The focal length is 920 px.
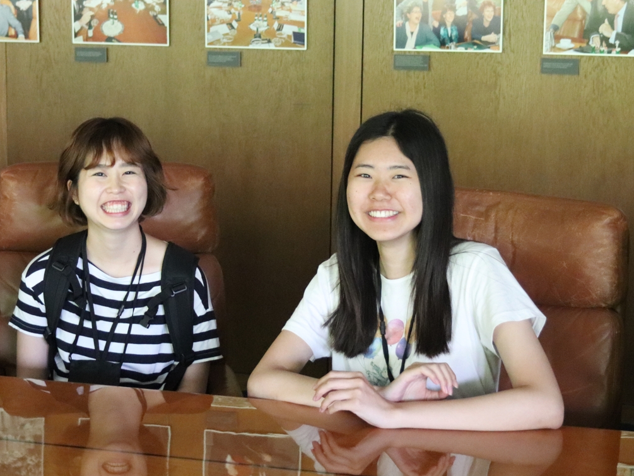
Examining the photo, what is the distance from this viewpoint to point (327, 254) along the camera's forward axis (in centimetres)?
361

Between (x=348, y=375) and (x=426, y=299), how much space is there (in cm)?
30

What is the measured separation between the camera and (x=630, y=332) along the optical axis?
345 cm

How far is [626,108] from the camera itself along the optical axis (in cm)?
333

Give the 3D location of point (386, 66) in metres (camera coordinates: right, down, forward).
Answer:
(0.26, -0.64, 3.45)

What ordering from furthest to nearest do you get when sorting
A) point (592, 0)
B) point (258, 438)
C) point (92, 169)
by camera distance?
1. point (592, 0)
2. point (92, 169)
3. point (258, 438)

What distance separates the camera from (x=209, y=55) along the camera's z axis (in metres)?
3.55

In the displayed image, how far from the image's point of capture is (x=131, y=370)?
2117mm

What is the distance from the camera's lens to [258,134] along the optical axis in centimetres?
359

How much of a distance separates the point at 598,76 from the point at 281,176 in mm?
1236

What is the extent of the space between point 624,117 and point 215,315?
5.97 feet

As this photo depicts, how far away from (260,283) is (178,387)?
152 centimetres

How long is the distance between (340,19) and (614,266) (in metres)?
1.82

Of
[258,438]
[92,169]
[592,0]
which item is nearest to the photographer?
[258,438]

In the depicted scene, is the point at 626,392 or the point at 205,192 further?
the point at 626,392

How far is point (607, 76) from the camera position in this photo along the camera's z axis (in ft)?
10.9

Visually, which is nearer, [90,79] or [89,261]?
[89,261]

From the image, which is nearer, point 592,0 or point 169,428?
point 169,428

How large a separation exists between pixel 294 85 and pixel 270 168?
13.2 inches

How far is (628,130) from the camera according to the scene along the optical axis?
334cm

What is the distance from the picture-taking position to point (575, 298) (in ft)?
6.54

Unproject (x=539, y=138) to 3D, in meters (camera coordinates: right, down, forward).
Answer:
(0.82, -0.37, 3.40)

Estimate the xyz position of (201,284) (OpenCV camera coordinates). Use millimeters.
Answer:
(-275, 110, 2175)
